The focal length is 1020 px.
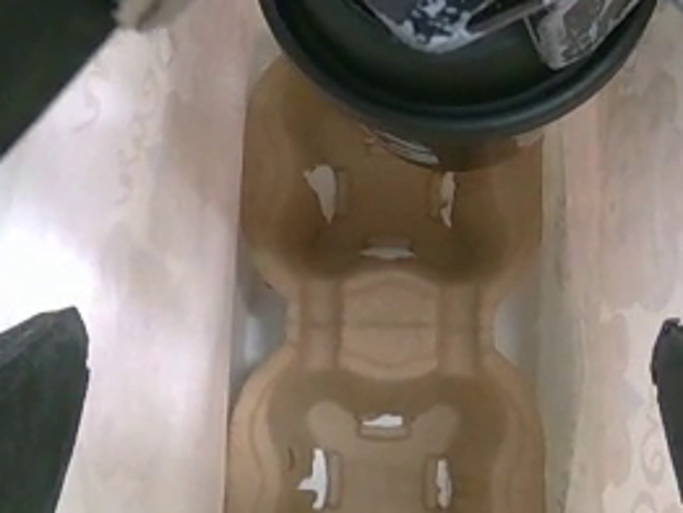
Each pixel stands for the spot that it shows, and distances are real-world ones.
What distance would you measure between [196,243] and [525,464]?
13.2cm

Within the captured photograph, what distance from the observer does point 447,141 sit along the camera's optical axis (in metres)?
0.204

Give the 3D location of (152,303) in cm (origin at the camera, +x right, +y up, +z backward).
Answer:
(-4.9, -1.2, -26.7)

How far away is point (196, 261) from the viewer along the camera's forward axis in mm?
303

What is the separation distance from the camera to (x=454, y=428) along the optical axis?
0.361 metres

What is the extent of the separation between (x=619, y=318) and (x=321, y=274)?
0.423 feet

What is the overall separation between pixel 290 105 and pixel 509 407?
13.1cm

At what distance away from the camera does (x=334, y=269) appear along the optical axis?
0.360m

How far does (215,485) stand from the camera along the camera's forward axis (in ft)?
1.084

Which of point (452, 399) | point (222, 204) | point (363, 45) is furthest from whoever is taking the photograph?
point (452, 399)

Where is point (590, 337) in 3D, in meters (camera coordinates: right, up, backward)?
(0.070, -0.023, -0.285)

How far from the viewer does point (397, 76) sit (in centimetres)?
20.5

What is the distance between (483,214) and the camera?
365 mm

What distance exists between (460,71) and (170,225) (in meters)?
0.108

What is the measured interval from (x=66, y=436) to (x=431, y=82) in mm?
100

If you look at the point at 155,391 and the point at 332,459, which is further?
the point at 332,459

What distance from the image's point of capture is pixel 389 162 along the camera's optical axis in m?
0.375

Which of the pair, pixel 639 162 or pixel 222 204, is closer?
pixel 639 162

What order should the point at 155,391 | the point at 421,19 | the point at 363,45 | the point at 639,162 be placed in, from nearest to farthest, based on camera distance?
the point at 421,19
the point at 363,45
the point at 639,162
the point at 155,391

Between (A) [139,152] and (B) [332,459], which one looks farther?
(B) [332,459]

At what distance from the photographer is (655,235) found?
23.1 centimetres

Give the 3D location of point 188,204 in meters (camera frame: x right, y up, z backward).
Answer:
(-0.044, 0.015, -0.294)

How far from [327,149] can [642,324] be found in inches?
6.48
